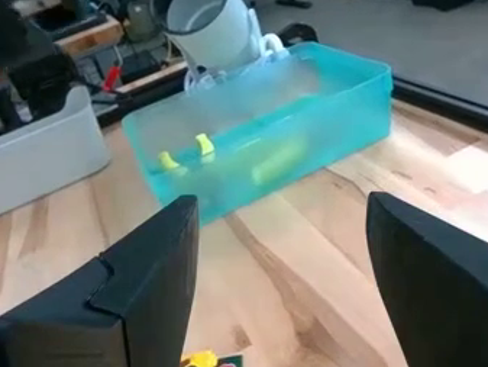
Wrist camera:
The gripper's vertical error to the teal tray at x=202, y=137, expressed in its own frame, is 13.3cm down.
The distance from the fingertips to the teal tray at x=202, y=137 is 43.9cm.
